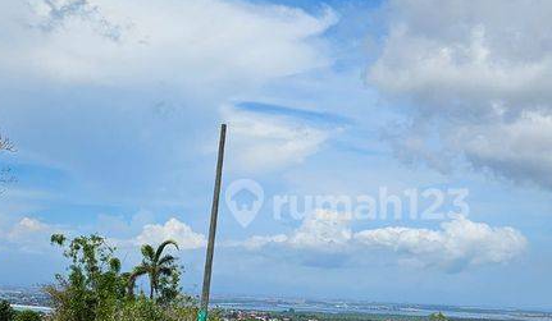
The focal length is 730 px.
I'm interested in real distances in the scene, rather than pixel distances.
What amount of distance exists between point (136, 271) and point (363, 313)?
24.6m

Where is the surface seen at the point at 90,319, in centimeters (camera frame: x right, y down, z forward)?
(-840, 724, 3380)

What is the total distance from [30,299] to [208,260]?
21819 mm

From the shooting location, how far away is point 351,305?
258 ft

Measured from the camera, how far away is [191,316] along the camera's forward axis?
56.4 ft

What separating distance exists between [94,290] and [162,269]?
3051 millimetres

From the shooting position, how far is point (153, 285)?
108ft

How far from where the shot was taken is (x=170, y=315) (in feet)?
51.7

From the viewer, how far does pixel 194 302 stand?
17903 millimetres

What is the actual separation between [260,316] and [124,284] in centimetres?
1361

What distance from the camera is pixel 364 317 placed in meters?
45.1

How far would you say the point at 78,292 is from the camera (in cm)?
3296

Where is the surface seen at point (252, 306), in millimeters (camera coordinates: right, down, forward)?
(-1006, 6408, 31992)

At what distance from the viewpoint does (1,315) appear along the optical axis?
37.1 meters

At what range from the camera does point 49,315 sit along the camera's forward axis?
3485cm

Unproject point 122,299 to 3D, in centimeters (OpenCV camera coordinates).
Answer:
(-565, 518, 2744)
